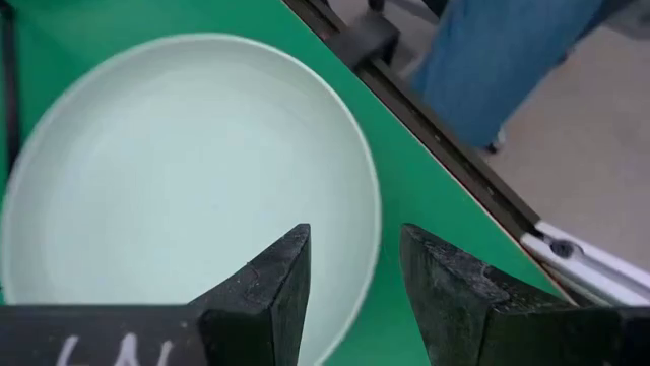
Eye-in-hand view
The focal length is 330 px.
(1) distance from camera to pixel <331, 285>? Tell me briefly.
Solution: Looking through the camera, pixel <331, 285> is about 17.7 cm away.
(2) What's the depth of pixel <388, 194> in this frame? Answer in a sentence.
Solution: The estimated depth of pixel <388, 194> from the camera is 19.4 cm.
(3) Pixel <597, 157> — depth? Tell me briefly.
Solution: Pixel <597, 157> is at a depth of 70.2 cm.
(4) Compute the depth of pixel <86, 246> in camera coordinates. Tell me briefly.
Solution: Measured from the camera, pixel <86, 246> is 19.6 cm away.
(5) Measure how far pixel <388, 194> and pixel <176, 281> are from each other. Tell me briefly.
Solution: Pixel <388, 194> and pixel <176, 281> are 13.3 cm apart.
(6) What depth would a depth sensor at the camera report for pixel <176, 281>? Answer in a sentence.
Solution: The distance from the camera to pixel <176, 281> comes out to 18.9 cm.
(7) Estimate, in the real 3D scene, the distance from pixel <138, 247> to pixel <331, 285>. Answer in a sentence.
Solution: Measured in 3D, the distance from pixel <138, 247> to pixel <331, 285> is 11.7 cm.
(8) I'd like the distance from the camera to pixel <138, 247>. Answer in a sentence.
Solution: Seen from the camera, pixel <138, 247> lies at a depth of 19.5 cm.
